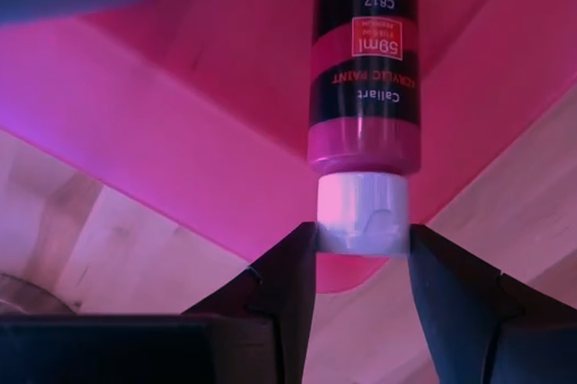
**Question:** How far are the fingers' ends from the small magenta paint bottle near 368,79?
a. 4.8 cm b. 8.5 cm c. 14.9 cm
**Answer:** a

